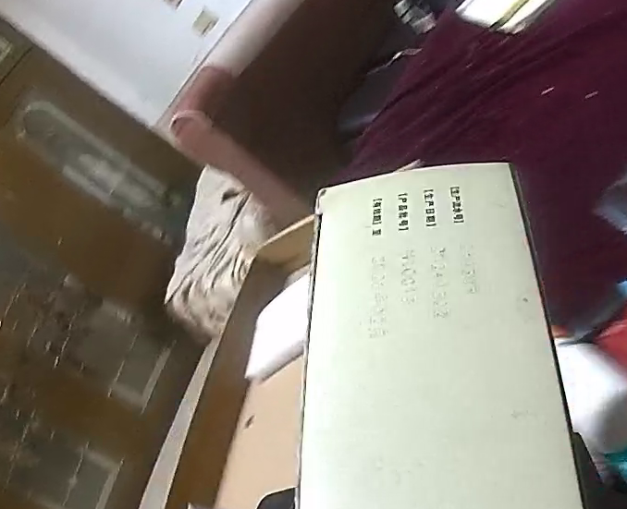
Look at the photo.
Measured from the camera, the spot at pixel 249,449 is 16.4 in away.
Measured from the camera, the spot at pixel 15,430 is 107.7 in away.
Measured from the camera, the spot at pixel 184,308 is 108.9 in away.
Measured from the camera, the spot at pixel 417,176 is 5.1 in away.
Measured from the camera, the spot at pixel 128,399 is 121.8 in away.
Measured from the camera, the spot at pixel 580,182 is 11.8 in away.
